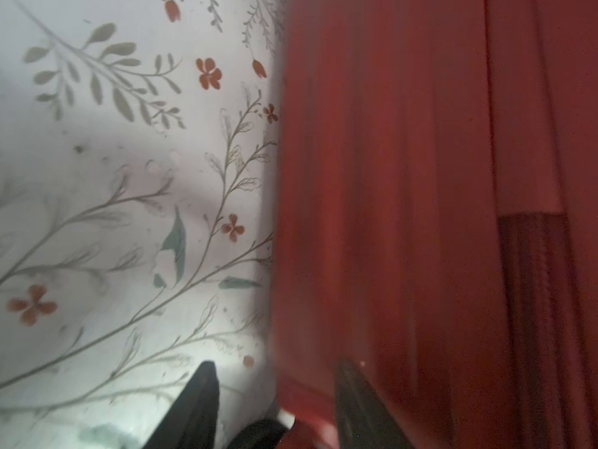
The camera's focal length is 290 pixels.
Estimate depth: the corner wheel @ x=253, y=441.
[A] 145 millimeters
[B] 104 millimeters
[A] 145 millimeters
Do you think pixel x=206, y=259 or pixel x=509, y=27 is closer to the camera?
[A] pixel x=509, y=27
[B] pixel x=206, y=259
[A] pixel x=509, y=27
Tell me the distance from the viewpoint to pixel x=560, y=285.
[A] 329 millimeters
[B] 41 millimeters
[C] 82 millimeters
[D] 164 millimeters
[C] 82 millimeters
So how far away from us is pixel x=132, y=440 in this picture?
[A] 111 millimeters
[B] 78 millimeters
[A] 111 millimeters
